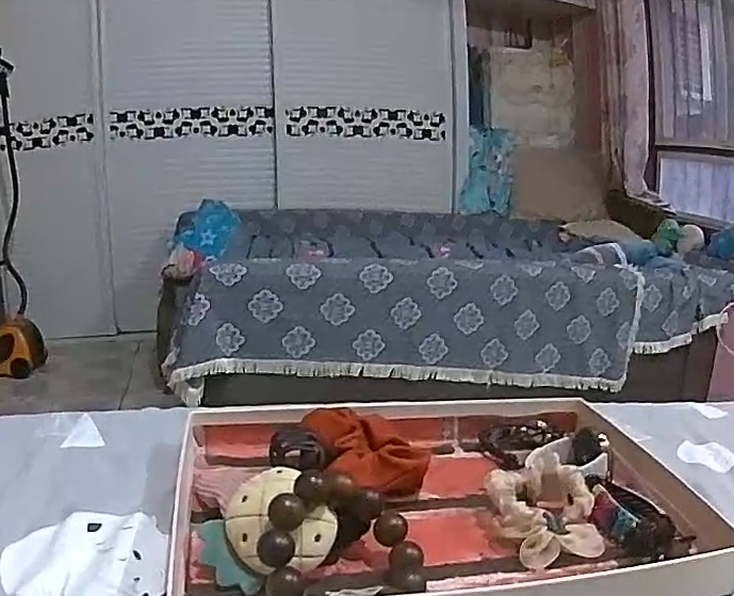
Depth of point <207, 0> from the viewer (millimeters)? 3282 mm
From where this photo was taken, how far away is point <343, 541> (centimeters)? 35.9 cm
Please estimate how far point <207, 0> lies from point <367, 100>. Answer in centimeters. 103.0 cm
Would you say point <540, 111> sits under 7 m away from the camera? yes
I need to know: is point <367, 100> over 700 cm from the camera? no
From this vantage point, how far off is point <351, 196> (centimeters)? 367.1 cm
